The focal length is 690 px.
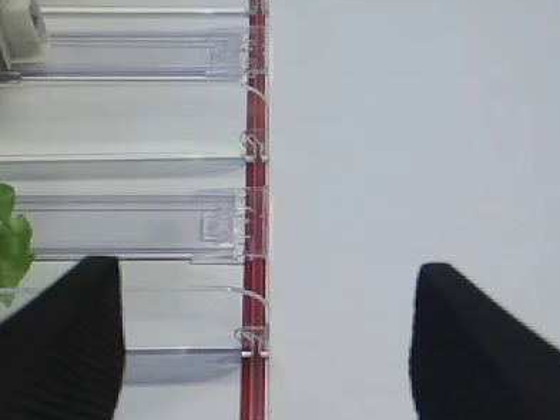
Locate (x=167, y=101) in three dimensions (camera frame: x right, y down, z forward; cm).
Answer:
(-6.2, -6.0, 38.1)

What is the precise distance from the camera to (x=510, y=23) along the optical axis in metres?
0.411

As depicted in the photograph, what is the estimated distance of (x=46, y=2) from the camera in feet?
1.410

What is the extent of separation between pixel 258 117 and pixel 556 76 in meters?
0.169

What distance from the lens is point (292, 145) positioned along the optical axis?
0.363m

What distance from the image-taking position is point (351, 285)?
322 mm

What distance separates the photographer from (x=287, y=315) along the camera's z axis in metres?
0.315

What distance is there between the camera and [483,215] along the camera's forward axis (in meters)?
0.340

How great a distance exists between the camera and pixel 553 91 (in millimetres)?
382

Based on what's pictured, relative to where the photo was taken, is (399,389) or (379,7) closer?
(399,389)

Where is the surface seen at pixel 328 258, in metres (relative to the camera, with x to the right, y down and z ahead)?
(0.023, 0.023, 0.328)

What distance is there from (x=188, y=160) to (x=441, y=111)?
138 mm

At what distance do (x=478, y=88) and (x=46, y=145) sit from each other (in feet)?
0.776

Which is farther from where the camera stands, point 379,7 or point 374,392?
point 379,7

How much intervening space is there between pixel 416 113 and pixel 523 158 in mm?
59

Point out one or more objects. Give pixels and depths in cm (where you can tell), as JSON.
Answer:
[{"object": "clear plastic rack", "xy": [147, 218]}, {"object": "white table", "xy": [431, 88], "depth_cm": 38.3}]

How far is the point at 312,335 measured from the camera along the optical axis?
31.1cm
